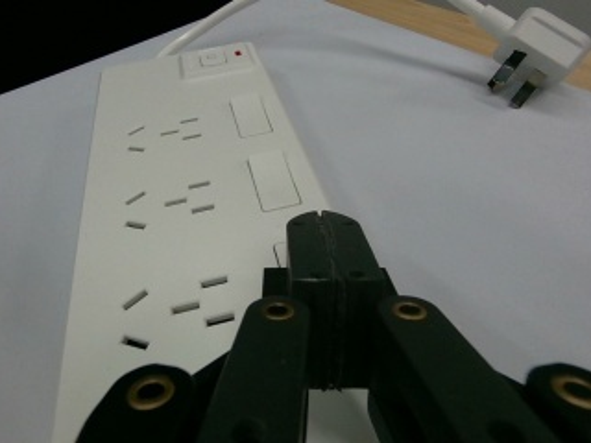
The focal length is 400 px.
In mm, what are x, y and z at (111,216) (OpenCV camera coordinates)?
(-64, -2, 138)

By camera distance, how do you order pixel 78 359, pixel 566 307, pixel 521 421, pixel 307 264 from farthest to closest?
pixel 566 307
pixel 78 359
pixel 307 264
pixel 521 421

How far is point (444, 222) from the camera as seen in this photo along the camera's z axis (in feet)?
0.524

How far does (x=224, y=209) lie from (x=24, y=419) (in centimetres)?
8.7

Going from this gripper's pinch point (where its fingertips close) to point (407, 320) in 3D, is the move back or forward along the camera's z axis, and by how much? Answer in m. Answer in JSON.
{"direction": "back", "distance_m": 0.045}

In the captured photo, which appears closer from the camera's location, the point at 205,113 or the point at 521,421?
the point at 521,421

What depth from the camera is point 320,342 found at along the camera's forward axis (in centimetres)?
7.8

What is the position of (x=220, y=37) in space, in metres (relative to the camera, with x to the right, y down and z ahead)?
(-0.055, -0.135, 0.291)

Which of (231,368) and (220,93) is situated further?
(220,93)

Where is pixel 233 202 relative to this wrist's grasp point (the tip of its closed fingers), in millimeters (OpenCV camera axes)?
(-28, -13, 27)

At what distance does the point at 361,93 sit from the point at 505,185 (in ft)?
0.314

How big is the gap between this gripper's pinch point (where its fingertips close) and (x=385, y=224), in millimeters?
57

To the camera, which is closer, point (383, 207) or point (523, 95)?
point (383, 207)

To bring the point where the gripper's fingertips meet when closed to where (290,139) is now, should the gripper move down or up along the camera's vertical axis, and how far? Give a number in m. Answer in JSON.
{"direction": "up", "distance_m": 0.039}

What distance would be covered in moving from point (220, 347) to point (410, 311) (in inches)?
2.11

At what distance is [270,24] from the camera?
0.301 metres

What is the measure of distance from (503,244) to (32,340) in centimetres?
17.2

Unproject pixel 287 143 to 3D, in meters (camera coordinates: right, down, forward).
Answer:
(-0.003, -0.031, 0.160)

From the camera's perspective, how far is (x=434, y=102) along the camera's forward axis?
21.7 centimetres

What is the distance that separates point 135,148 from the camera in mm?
165

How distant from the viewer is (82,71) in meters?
0.271

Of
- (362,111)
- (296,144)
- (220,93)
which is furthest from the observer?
(362,111)

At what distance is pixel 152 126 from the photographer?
0.574 feet

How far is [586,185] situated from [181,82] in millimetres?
189

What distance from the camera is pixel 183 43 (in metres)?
0.259

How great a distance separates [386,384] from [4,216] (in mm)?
185

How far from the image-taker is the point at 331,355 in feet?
0.259
